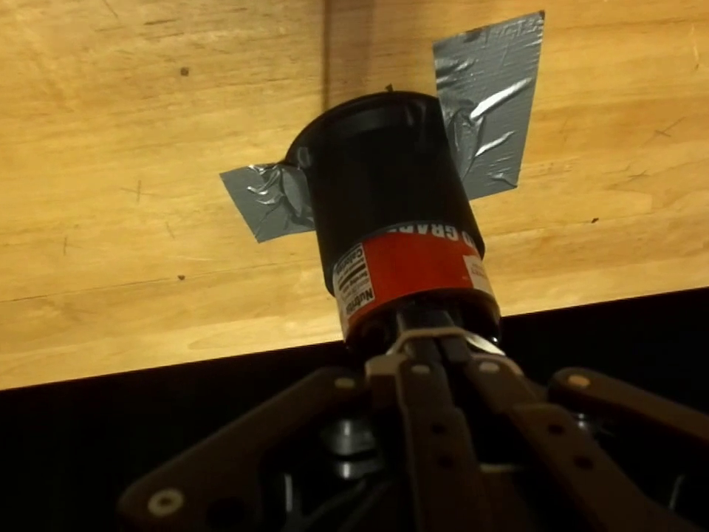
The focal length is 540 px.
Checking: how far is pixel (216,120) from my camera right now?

254 mm

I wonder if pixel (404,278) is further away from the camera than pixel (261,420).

yes

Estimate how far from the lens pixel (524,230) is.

395 mm

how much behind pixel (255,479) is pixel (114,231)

218 mm

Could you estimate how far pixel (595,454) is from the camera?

92 mm

